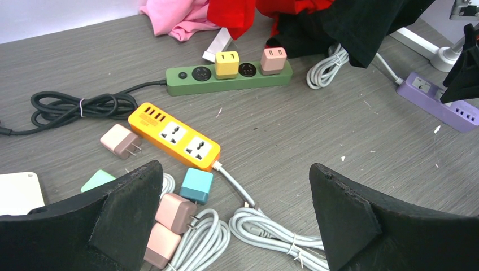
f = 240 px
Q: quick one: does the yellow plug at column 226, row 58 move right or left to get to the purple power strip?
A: right
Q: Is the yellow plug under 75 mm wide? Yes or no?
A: yes
